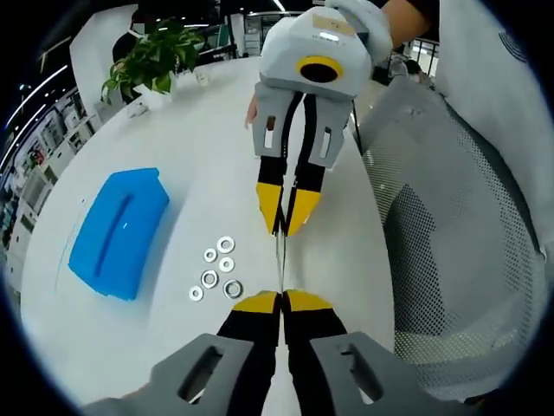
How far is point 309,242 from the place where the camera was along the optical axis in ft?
0.62

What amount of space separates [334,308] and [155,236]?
0.23 meters

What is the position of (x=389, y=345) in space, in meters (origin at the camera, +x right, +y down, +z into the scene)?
(0.108, 0.134, 0.117)

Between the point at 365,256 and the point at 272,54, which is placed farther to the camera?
the point at 365,256

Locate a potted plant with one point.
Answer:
(157, 56)

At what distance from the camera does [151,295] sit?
149 millimetres

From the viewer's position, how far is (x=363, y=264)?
0.17m

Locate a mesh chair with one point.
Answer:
(450,235)

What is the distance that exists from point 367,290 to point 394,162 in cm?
20.8

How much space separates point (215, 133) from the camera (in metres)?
0.33

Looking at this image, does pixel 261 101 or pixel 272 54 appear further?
pixel 261 101

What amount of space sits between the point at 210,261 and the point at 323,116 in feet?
0.58

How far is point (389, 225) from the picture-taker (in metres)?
0.23

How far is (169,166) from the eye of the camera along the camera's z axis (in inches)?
10.80

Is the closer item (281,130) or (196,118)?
(281,130)

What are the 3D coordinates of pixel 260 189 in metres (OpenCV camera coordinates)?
(-0.016, -0.016, 0.149)

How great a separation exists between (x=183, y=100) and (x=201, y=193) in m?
0.53

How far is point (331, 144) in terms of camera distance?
140 mm

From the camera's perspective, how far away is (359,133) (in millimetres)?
315
